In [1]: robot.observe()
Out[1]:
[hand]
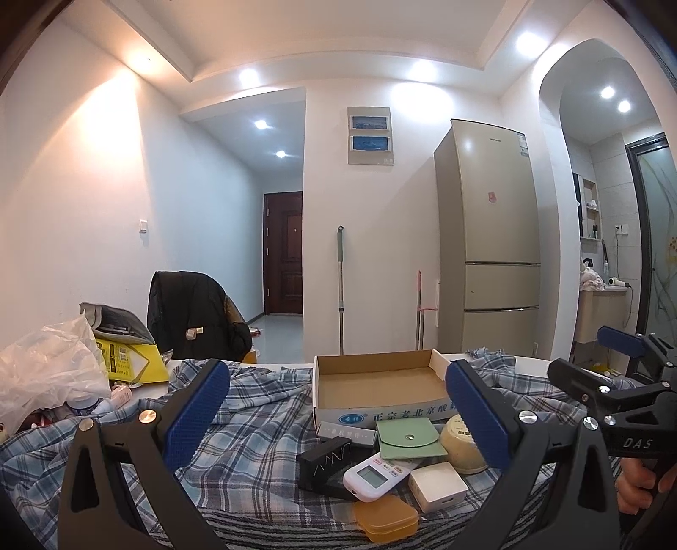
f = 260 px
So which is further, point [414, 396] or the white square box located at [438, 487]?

Point [414, 396].

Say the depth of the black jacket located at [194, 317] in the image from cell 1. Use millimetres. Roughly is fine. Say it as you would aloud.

One thousand three hundred seventeen millimetres.

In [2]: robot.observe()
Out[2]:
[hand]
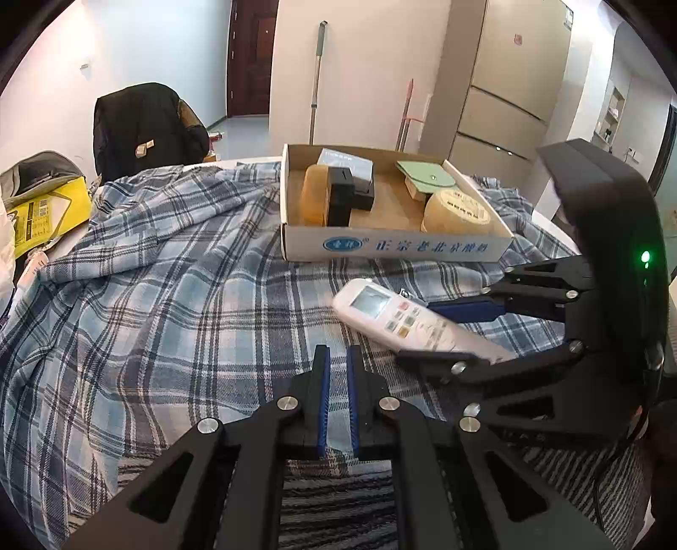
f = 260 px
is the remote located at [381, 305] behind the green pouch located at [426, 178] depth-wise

No.

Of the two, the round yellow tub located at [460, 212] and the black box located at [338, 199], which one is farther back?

The round yellow tub.

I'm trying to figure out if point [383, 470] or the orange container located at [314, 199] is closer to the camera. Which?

Point [383, 470].

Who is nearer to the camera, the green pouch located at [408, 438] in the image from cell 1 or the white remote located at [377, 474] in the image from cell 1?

The white remote.

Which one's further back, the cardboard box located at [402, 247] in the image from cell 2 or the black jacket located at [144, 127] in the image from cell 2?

The black jacket.

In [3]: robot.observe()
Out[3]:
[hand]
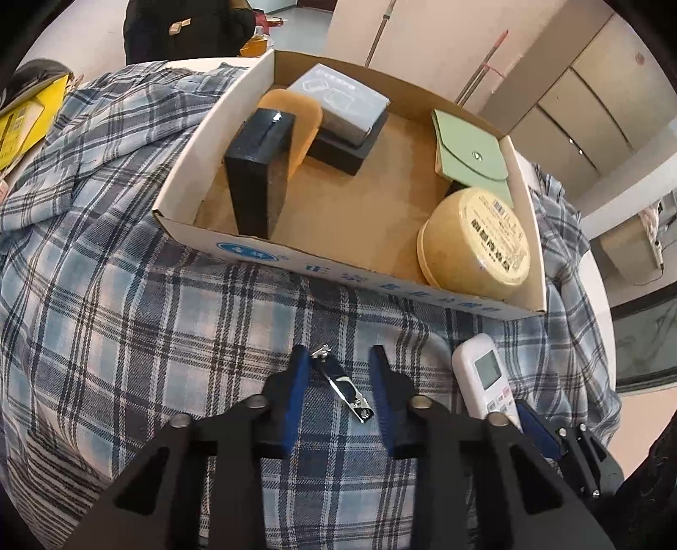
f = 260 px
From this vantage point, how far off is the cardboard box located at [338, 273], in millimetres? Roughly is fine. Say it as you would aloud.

One hundred twenty-three millimetres.

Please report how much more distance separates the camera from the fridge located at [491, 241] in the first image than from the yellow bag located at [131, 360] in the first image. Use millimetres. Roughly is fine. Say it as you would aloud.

Seven hundred eighty-two millimetres.

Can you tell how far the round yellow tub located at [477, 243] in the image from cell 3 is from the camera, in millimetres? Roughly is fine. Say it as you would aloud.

One hundred twenty-two millimetres.

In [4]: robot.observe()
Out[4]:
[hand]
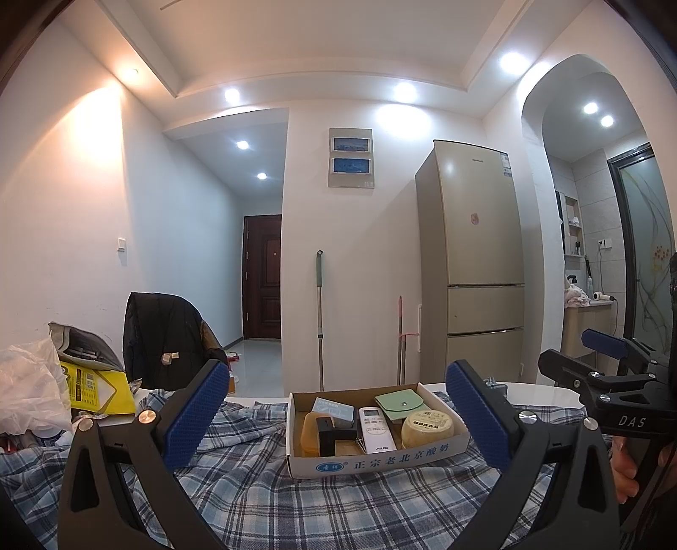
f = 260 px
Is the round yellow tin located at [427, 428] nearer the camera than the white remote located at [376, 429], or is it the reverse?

The round yellow tin.

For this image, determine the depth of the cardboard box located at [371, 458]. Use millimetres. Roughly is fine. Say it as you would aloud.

Two hundred fifty-two millimetres.

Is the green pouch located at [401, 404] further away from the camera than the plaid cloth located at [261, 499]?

Yes.

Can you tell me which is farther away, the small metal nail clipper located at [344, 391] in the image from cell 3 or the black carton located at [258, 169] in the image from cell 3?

The small metal nail clipper.

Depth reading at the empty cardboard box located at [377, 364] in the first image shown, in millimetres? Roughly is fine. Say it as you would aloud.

Four hundred eighty-nine millimetres.

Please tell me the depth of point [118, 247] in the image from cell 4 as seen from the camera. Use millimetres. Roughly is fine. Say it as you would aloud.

One thousand four hundred twenty millimetres.

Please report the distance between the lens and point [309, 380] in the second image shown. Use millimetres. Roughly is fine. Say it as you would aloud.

Ninety-three millimetres.

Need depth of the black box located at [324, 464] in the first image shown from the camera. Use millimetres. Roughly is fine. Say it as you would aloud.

One hundred ninety-eight millimetres.

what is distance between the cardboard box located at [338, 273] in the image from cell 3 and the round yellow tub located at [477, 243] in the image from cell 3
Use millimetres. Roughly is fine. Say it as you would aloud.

Seventy-five millimetres.

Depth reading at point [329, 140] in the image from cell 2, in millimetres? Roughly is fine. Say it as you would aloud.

One thousand four hundred eight millimetres.

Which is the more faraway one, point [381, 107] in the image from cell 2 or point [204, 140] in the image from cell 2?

Point [381, 107] in the image from cell 2.

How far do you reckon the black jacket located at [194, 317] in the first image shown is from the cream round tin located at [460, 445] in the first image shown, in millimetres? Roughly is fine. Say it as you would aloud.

One thousand four hundred fifty-four millimetres.

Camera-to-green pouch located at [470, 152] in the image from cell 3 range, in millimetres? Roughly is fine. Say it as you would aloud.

One hundred sixty-nine millimetres.

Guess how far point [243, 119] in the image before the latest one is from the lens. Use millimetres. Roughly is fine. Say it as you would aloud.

One hundred fifty-nine millimetres.

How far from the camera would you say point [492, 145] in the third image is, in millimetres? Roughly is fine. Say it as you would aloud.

One hundred eighty-one millimetres.

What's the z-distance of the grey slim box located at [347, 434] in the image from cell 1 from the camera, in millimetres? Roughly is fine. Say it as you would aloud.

Two hundred fifty-two millimetres.

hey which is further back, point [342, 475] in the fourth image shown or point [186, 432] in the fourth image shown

Point [342, 475] in the fourth image shown.

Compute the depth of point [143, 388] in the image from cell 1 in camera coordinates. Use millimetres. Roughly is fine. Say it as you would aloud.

Three hundred fifty-two millimetres.

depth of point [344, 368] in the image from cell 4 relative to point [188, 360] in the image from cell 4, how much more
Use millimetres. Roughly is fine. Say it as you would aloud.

Four hundred eighty millimetres.

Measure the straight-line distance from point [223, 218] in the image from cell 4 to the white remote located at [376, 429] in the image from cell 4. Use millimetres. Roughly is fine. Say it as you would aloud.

Three thousand eight hundred twenty-one millimetres.

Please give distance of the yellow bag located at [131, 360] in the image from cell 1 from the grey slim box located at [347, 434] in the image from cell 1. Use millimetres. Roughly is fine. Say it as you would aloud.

Four hundred seventy-four millimetres.

